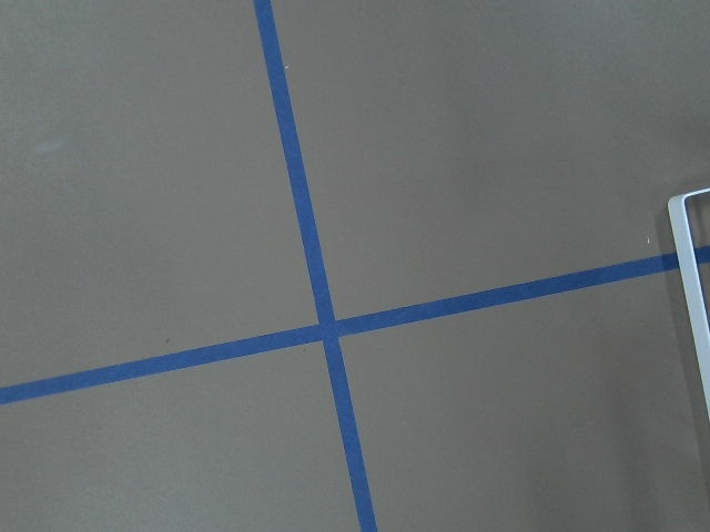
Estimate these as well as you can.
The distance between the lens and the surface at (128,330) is 32.3cm.
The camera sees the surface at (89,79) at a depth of 31.9cm.
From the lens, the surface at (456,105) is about 31.8cm away.
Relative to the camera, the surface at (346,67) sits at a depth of 31.8cm.
